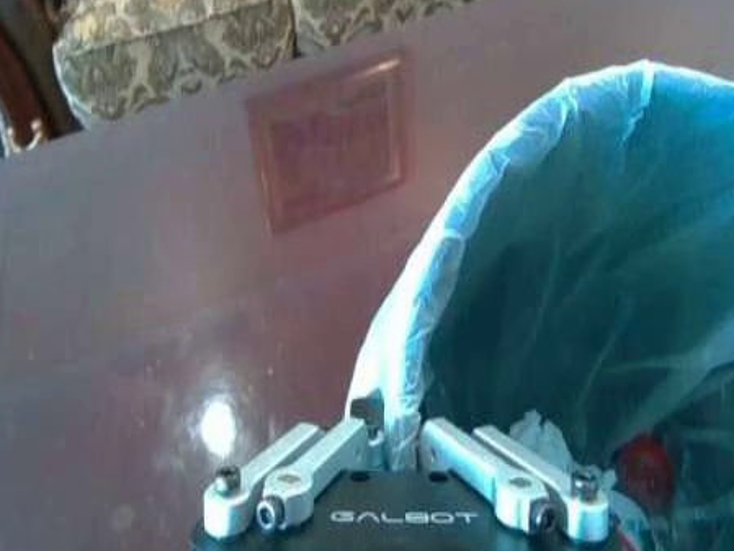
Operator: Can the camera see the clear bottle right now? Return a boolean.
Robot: false
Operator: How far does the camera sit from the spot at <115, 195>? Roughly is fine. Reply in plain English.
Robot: Close to 74 centimeters.
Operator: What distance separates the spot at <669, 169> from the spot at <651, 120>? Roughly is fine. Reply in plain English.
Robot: I get 3 centimeters.
